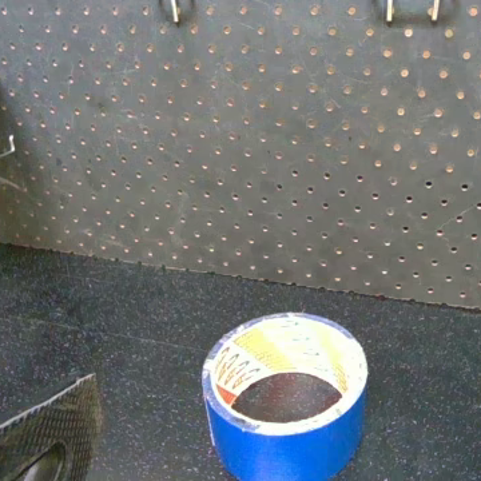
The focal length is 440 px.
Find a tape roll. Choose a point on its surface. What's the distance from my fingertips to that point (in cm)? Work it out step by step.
Where the fingertips would meet: at (305, 379), depth ≈ 9.9 cm
Tape roll: at (286, 368), depth ≈ 29.7 cm
Ahead = object depth - fingertip depth = 29.7 - 9.9 = 19.8 cm
Right of the fingertips ≈ -1.2 cm
Down from the fingertips ≈ 5.3 cm
Distance = √(ahead² + right² + down²) = √(19.8² + (-1.2)² + 5.3²) = 20.5 cm
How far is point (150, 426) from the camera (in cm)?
26.9
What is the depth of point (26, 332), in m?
0.34
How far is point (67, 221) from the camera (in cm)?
42.7
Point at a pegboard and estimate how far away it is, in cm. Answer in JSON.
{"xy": [470, 159], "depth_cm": 30.9}
